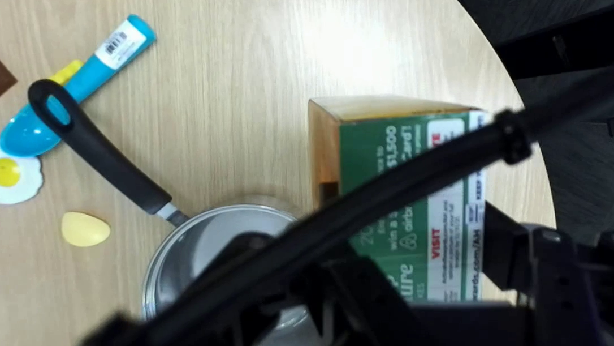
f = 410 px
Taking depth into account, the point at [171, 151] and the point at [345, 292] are 38.4 cm apart.
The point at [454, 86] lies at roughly 43.2 cm from the camera.
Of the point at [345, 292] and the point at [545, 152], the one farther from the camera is the point at [545, 152].
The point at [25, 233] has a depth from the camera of 45.1 cm.
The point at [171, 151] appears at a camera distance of 44.1 cm.
